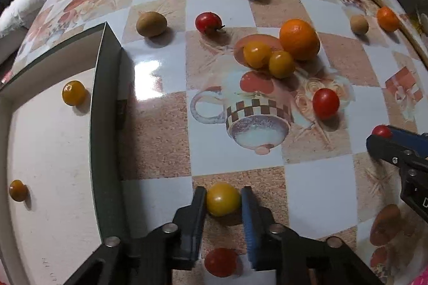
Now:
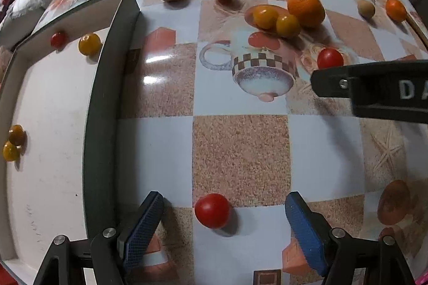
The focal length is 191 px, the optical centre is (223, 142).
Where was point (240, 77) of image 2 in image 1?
[235, 130]
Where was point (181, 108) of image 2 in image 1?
[179, 169]
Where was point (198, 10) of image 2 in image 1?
[183, 48]
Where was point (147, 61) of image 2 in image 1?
[136, 115]
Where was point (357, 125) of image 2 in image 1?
[351, 163]
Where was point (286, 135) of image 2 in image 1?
[283, 186]
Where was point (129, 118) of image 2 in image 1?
[131, 179]
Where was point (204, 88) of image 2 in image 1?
[200, 145]
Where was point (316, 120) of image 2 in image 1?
[311, 166]
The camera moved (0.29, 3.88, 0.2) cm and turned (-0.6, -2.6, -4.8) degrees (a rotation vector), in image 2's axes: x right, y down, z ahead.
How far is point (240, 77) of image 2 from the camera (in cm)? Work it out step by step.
Match in image 1: (235, 130)
Lens distortion: small
Corrected for the turn = (235, 130) rotated by (0.6, 2.6, 4.8) degrees = (245, 129)
Parallax in y = 129 − 77 = 52 px
Pixels from centre = 129 − 142 = -13 px
Depth = (focal length × move down − pixels from centre × move ahead) / parallax = (191 × 3.88 − (-13) × 0.2) / 52 = (741.08 − (-2.6)) / 52 = 743.68 / 52 = 14.3 cm
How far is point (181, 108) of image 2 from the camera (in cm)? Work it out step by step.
Match in image 1: (179, 169)
Lens distortion: small
Corrected for the turn = (179, 169) rotated by (0.6, 2.6, 4.8) degrees = (186, 163)
Parallax in y = 163 − 108 = 55 px
Pixels from centre = 163 − 142 = 21 px
Depth = (focal length × move down − pixels from centre × move ahead) / parallax = (191 × 3.88 − 21 × 0.2) / 55 = (741.08 − 4.2) / 55 = 736.88 / 55 = 13.4 cm
